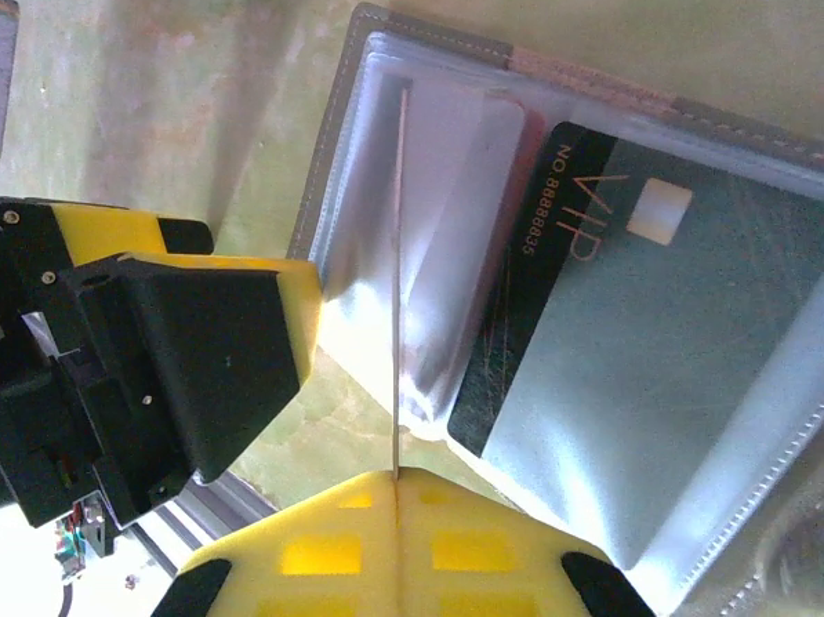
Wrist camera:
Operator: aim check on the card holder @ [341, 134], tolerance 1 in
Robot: Nope
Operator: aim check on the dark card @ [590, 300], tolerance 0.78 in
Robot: Nope
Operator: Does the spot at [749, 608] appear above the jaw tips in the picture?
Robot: Nope
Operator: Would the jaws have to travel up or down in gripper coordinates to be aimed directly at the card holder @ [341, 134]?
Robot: Up
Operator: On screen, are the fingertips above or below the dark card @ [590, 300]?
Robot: Below
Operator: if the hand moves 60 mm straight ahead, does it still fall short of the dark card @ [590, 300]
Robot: Nope
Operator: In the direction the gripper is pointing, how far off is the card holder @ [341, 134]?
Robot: 11.1 cm
